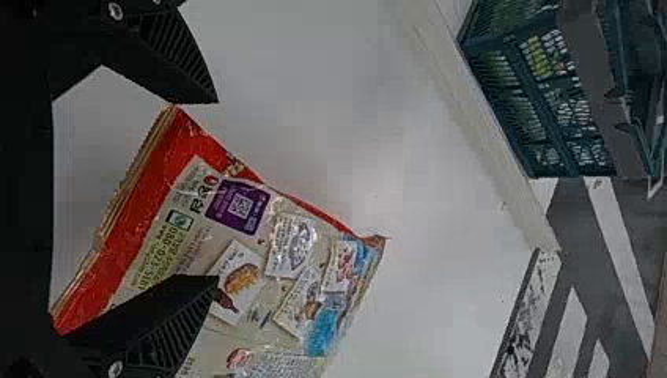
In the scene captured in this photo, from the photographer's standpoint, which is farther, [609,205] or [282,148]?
[609,205]

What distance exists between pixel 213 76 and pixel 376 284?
0.252 metres

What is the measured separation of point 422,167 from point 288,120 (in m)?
0.184

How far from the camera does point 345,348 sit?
0.334 meters

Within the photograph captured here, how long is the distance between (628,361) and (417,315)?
5.237 metres

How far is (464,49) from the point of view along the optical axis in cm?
42.6

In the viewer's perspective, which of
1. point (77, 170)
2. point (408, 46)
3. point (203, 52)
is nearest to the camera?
point (77, 170)

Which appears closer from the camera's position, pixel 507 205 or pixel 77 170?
pixel 77 170

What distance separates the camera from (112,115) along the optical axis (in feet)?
0.726

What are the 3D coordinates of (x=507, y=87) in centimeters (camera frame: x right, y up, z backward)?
(22.4, 13.3, -45.1)

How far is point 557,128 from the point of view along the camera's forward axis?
46.5cm

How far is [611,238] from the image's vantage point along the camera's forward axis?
3.538 metres

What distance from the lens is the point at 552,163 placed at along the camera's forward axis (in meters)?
0.563

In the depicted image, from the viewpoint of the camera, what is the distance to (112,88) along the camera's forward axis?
8.68 inches

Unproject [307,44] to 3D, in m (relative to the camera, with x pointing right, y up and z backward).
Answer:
(-0.028, 0.128, -0.306)

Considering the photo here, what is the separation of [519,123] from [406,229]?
260 millimetres

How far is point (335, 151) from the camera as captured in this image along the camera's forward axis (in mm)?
327
